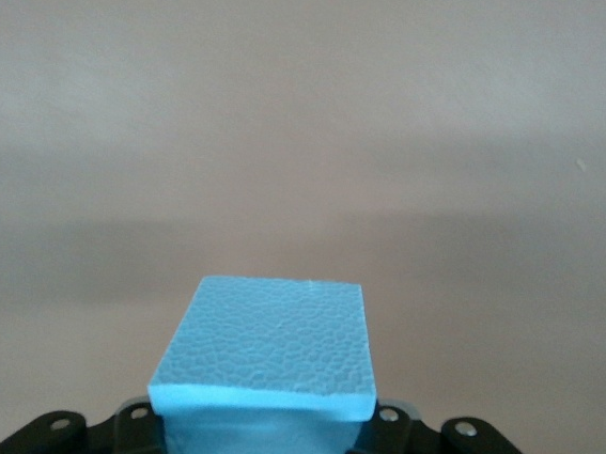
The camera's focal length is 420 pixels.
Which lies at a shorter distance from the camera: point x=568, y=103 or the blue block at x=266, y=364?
the blue block at x=266, y=364
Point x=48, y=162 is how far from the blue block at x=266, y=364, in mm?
338 mm
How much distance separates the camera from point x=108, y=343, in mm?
409 mm
